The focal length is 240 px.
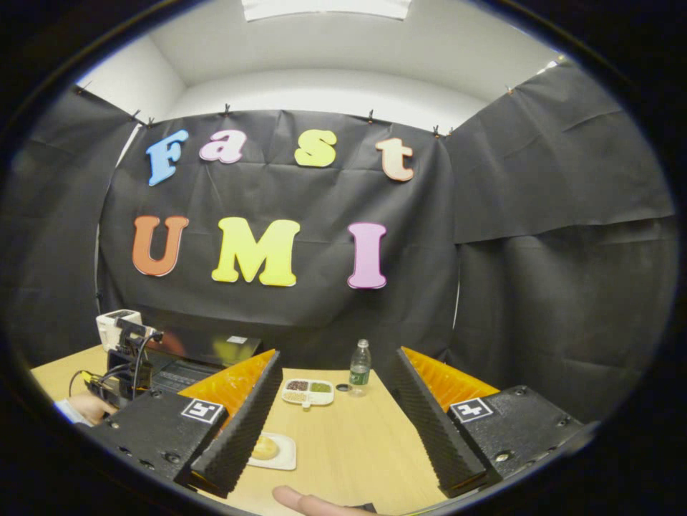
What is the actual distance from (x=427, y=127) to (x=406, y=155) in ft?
1.238

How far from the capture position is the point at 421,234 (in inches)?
40.31

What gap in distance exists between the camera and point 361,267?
95.0 cm

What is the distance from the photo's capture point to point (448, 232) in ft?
3.389

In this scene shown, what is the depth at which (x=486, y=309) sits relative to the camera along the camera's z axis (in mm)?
789

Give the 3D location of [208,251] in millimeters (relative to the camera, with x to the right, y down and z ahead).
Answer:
(-573, -32, 855)

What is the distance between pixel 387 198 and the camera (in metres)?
1.026

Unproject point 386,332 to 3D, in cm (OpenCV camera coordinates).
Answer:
(18.8, 36.8, 93.7)

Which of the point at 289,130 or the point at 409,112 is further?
the point at 409,112

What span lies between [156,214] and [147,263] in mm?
260

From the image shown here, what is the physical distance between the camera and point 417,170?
1.063 m

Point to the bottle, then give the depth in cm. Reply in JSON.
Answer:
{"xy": [360, 367], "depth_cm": 62.5}

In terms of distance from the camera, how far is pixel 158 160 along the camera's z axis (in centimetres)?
77.7

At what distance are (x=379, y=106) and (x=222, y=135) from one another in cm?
95.2

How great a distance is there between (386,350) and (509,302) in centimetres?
57.1

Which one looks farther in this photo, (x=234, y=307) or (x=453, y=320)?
(x=453, y=320)

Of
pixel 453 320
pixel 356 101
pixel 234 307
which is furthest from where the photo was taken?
pixel 356 101

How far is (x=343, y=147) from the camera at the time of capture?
102.9 cm

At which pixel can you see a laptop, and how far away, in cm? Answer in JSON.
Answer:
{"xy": [210, 352], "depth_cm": 46.2}
